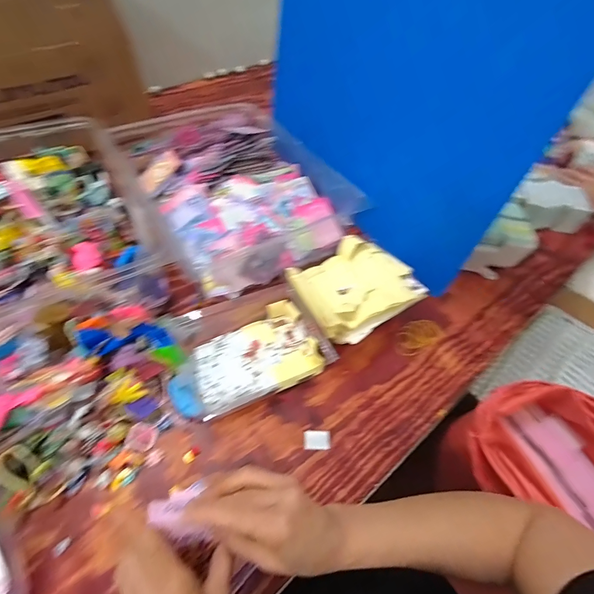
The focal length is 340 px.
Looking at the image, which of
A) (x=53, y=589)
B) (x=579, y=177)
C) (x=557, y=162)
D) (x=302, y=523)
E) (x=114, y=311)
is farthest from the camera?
(x=557, y=162)

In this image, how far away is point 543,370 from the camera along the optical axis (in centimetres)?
75.2

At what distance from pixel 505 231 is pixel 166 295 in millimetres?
631

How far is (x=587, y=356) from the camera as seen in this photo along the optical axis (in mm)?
775

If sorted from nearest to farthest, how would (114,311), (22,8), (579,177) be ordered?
(114,311) → (22,8) → (579,177)

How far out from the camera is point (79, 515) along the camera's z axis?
15.69 inches

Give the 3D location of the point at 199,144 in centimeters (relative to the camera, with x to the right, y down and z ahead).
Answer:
(-20.1, -31.3, 70.2)

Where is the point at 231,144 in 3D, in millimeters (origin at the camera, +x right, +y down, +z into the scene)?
(-135, -316, 707)

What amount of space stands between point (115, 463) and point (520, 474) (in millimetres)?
492

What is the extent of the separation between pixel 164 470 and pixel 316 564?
24.2cm

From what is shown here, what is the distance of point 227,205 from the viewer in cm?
63.4

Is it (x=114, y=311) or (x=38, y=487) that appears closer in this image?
(x=38, y=487)

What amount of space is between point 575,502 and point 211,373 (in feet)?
1.67

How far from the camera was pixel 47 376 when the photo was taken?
0.43 metres

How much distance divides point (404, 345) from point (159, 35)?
1.09 m

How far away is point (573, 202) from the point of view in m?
0.77

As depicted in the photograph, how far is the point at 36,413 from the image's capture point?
1.388ft

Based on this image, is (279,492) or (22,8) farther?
(22,8)

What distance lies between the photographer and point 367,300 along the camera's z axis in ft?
1.73

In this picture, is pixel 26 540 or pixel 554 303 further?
pixel 554 303

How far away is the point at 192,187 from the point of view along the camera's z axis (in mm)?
643

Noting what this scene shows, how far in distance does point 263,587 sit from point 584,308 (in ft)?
3.02

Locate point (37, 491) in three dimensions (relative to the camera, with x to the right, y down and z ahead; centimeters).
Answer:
(-29.9, 22.4, 39.0)
